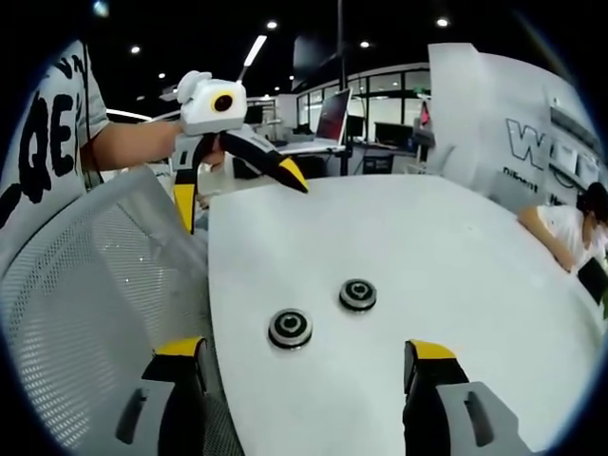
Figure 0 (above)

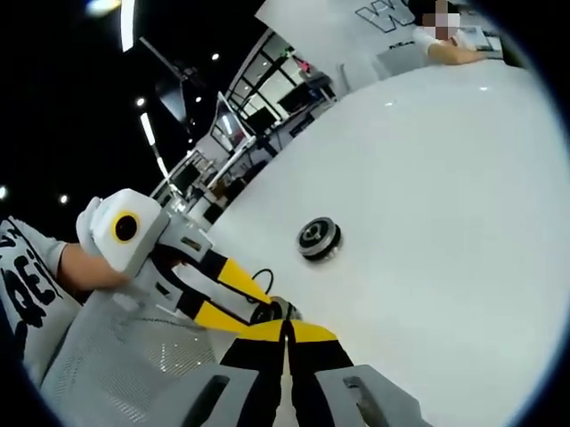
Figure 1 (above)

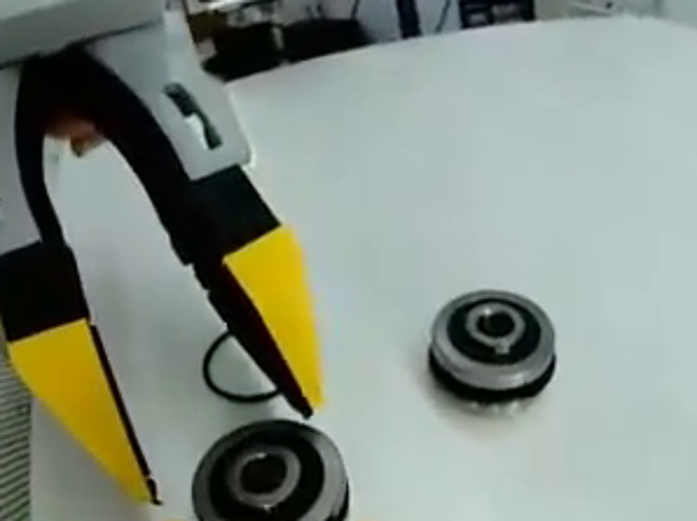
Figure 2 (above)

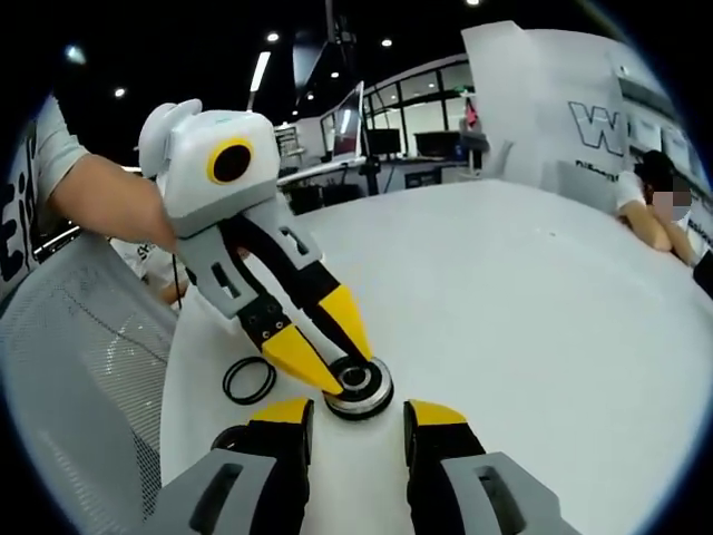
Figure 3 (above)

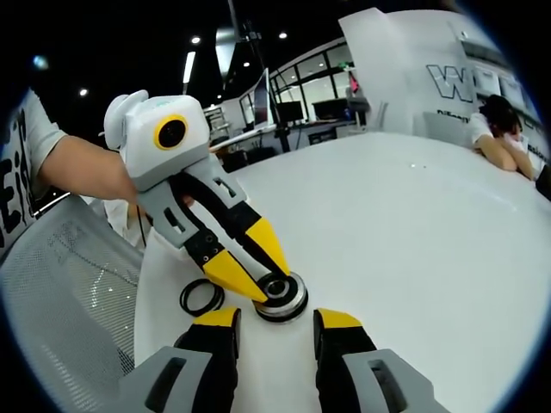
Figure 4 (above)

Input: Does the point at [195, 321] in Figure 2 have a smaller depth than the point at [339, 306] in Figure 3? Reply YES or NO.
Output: NO
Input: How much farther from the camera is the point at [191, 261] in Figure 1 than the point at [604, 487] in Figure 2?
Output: 2.3 cm
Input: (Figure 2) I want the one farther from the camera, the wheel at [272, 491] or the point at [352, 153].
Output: the point at [352, 153]
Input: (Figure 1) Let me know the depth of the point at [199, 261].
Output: approx. 14.2 cm
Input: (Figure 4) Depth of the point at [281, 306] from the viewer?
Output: approx. 11.5 cm
